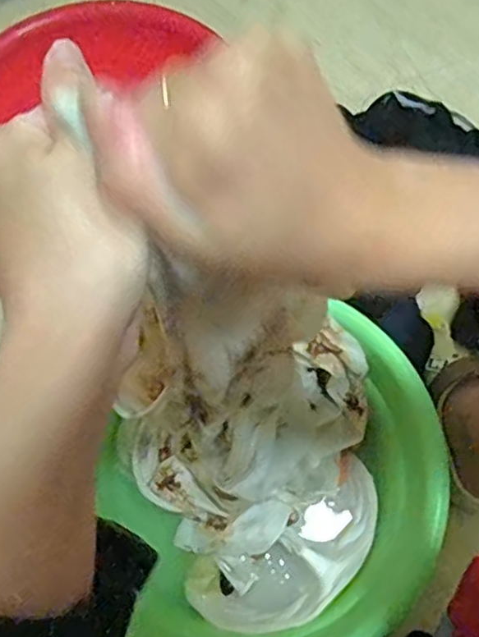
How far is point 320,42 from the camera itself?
889mm

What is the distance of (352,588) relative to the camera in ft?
1.981

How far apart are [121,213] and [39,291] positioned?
0.117 feet

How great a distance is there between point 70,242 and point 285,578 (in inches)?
21.35

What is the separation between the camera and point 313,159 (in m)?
0.212

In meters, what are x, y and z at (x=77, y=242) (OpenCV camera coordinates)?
(-0.050, -0.024, 0.202)

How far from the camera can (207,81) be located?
0.192m

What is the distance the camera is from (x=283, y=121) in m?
0.203

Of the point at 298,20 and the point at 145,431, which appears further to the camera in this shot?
the point at 298,20

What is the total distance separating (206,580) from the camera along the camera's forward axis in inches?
25.30

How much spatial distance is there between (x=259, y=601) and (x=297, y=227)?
1.748 feet

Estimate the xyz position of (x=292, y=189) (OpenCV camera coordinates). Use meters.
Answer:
(0.017, -0.041, 0.205)

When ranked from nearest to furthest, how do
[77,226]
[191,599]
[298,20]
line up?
[77,226] → [191,599] → [298,20]

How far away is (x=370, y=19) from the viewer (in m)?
0.900

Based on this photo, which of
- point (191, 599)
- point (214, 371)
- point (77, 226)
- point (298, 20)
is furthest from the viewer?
point (298, 20)

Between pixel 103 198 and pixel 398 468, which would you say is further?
pixel 398 468

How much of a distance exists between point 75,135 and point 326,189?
8.4cm

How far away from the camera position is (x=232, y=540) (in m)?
0.643

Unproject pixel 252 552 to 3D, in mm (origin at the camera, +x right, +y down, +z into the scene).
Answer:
(13, 233, 648)

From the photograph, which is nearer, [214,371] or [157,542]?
[214,371]

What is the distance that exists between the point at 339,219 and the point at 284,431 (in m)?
0.422

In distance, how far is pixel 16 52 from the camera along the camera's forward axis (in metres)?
0.734

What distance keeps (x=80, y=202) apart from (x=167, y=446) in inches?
18.76
